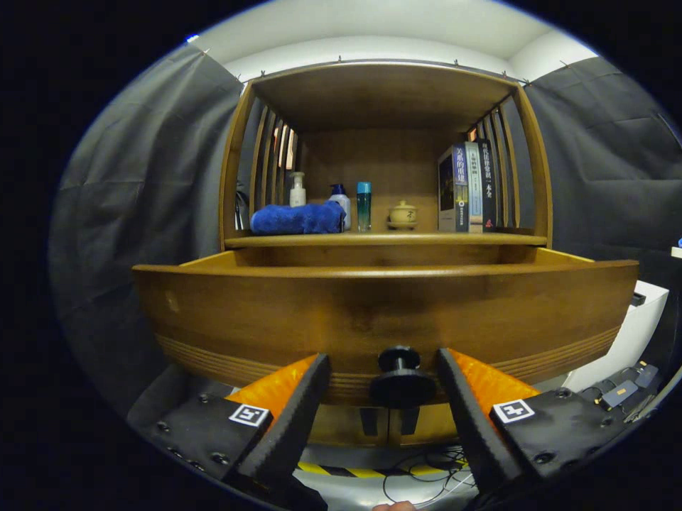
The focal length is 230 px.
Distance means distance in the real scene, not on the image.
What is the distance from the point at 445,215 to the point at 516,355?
50.3cm

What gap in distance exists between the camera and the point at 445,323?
141 millimetres

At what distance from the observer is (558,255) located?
0.218m

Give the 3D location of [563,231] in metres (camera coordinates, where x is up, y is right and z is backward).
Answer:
(0.187, 1.244, -0.866)

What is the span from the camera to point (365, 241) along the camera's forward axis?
329 millimetres

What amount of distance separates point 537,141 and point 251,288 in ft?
1.634

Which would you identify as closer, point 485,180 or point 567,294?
point 567,294

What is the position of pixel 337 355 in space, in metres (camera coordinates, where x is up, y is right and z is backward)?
(-0.085, -0.006, -0.160)

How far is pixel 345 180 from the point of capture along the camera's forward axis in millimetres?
691

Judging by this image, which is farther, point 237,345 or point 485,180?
point 485,180

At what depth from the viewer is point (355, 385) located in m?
0.162

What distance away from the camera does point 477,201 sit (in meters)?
0.460

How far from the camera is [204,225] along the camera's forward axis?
1.050 meters

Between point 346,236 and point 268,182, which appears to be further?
point 268,182

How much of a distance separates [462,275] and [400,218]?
1.591 ft

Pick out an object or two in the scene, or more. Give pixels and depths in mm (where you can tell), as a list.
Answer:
- teal bottle (363, 206): 615 mm
- small lidded jar (404, 215): 588 mm
- white pump bottle (296, 190): 630 mm
- white box (637, 320)
- wooden drawer (386, 313): 147 mm
- black round knob (401, 377)

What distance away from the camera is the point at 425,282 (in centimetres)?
13.8

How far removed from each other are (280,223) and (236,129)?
0.240 m
